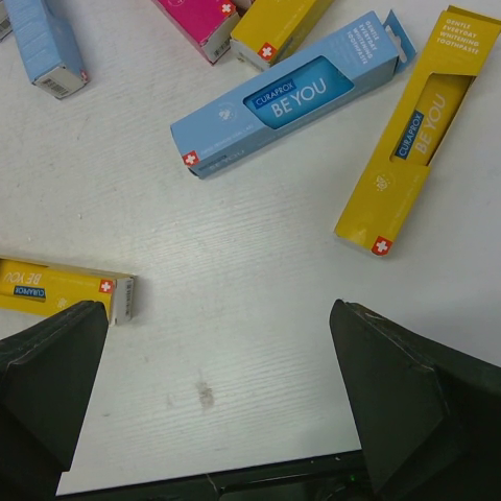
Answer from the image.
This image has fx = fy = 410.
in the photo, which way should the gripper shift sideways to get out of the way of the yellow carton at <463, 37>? Left
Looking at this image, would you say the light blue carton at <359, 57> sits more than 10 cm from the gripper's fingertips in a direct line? Yes
